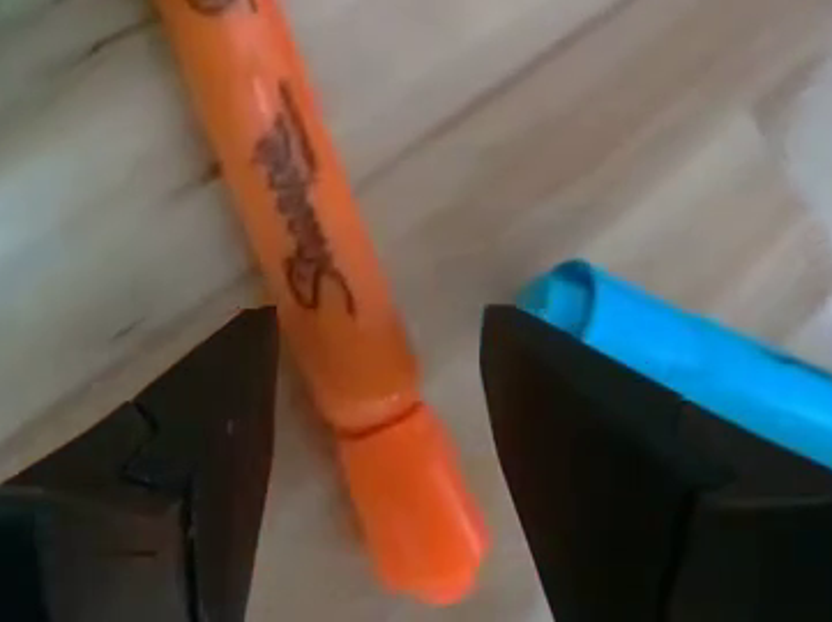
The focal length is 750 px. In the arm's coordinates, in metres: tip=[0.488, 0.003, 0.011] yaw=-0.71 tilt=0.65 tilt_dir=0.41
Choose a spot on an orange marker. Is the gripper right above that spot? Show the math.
Orange marker: pixel (293, 254)
Going straight down, the gripper lands at: (387, 344)
Offset right in the picture ~ -0.014 m
Offset up in the picture ~ 0.013 m
Picture right, in the arm's axes = (cos(yaw), sin(yaw)) = (cos(-0.71), sin(-0.71)) = (0.758, -0.652)
Picture up, in the arm's axes = (-sin(yaw), cos(yaw)) = (0.652, 0.758)
Move = offset right * picture right + offset up * picture up = -0.014 * (0.758, -0.652) + 0.013 * (0.652, 0.758) = (-0.002, 0.019) m
New position = tip + move = (0.488, 0.003) + (-0.002, 0.019) = (0.486, 0.022) m
Distance to move = sqrt((-0.002)**2 + 0.019**2) = 0.019 m
Lined up (within 0.02 m)? 0.019 < 0.02, so yes
